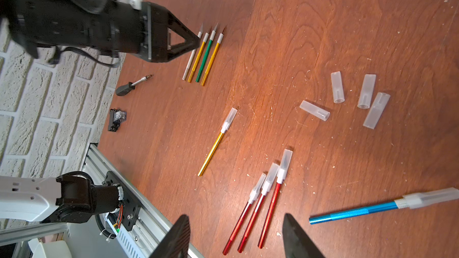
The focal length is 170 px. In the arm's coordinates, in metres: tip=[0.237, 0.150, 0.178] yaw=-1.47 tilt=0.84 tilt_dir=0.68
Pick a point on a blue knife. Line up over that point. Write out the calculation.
Blue knife: pixel (357, 211)
Spot straight below the gripper: (237, 224)
Gap right in the picture ≈ 0.063 m
Gap up in the picture ≈ -0.017 m (as if seen from straight overhead; perspective puts the point's pixel above the landing spot)
Picture right, in the arm's axes = (cos(yaw), sin(yaw)) = (cos(-1.47), sin(-1.47)) = (0.101, -0.995)
Picture up, in the arm's axes = (-sin(yaw), cos(yaw)) = (0.995, 0.101)
Move = gap right × picture right + gap up × picture up = 0.063 × (0.101, -0.995) + (-0.017) × (0.995, 0.101) = (-0.011, -0.064) m
New position = tip + move = (0.237, 0.150) + (-0.011, -0.064) = (0.226, 0.086) m
Distance to move = √((-0.011)² + (-0.064)²) = 0.065 m
Lined up already (within 0.02 m)? 0.065 ≥ 0.02, so no
